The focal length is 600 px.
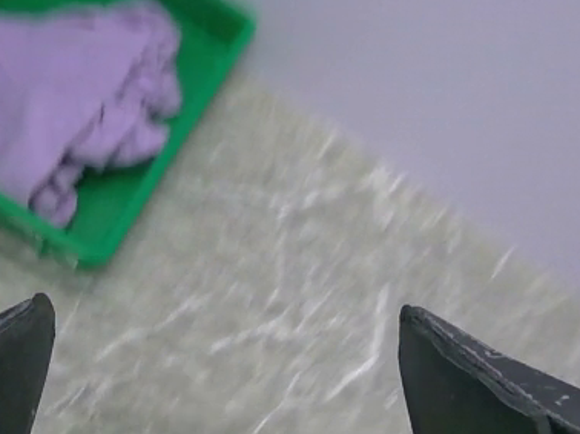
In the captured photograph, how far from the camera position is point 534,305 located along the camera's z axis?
0.781m

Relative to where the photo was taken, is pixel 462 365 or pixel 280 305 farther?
pixel 280 305

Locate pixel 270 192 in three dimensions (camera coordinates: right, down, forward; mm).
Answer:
(-22, -26, 655)

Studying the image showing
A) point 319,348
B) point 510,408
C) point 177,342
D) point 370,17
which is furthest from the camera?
point 370,17

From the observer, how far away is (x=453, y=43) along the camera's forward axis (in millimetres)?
637

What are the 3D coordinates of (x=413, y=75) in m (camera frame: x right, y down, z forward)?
(0.134, -0.154, 0.676)

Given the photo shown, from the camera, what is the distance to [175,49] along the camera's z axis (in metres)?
0.649

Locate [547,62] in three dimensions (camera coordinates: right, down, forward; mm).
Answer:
(255, -154, 622)

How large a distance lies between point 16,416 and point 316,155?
613 millimetres

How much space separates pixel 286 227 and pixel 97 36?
0.271 metres

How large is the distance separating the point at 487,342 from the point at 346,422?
0.761 feet

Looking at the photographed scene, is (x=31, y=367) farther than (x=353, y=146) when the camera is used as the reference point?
No

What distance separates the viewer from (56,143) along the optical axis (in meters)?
0.480

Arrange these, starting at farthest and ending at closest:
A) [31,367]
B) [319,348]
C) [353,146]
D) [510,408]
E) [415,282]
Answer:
[353,146], [415,282], [319,348], [31,367], [510,408]

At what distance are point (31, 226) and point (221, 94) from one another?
0.313 metres

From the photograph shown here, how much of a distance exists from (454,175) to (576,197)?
139 millimetres

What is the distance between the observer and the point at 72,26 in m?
0.585

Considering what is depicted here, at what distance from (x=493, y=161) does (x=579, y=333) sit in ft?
0.877

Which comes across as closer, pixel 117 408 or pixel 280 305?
pixel 117 408

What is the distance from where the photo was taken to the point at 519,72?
0.638 metres

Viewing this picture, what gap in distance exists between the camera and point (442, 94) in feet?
2.241

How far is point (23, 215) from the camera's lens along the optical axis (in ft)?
1.441

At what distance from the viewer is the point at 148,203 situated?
0.572 metres
